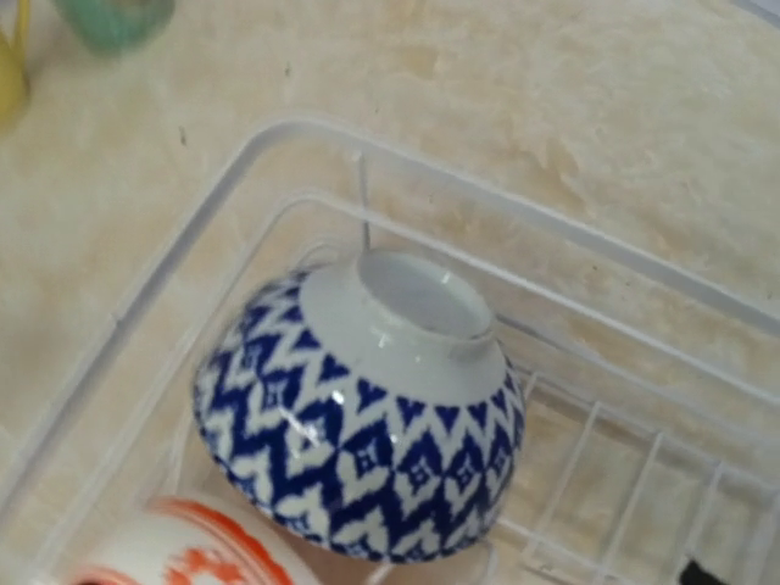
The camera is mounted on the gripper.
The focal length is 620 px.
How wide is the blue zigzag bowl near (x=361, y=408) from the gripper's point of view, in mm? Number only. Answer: 98
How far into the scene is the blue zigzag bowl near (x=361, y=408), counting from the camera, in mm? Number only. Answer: 160
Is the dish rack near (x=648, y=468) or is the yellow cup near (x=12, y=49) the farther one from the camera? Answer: yellow cup
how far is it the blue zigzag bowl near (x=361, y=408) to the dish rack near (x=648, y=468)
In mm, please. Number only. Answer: 167
